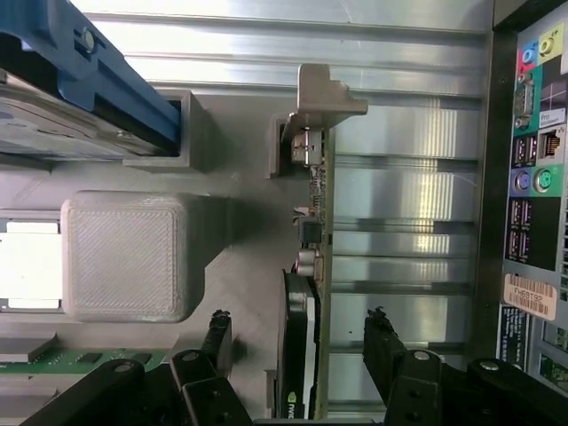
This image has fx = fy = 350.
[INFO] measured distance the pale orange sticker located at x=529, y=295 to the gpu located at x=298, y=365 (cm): 13.5
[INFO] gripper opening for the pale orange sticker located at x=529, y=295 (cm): 1.7
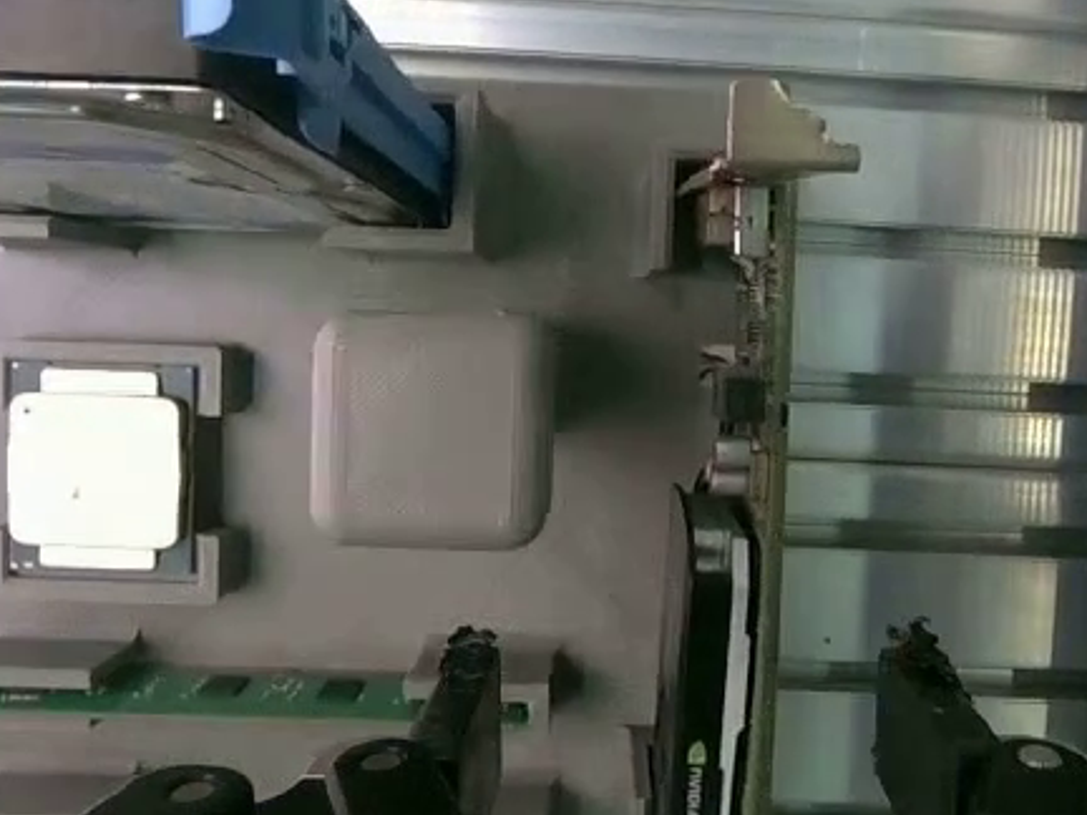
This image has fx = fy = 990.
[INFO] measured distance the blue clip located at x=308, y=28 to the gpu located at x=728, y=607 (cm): 12.4
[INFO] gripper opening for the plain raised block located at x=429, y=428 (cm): 2.9
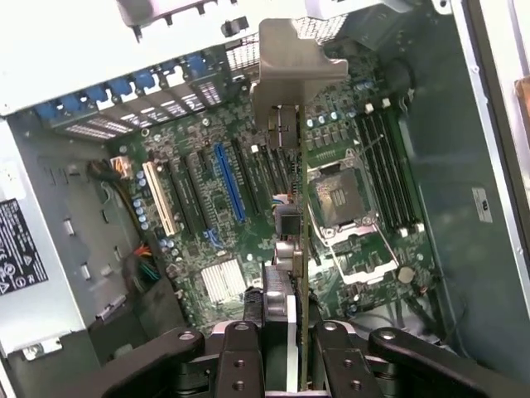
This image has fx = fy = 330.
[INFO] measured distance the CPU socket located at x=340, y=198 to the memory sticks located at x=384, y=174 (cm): 5.8
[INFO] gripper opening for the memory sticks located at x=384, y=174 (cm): 3.9
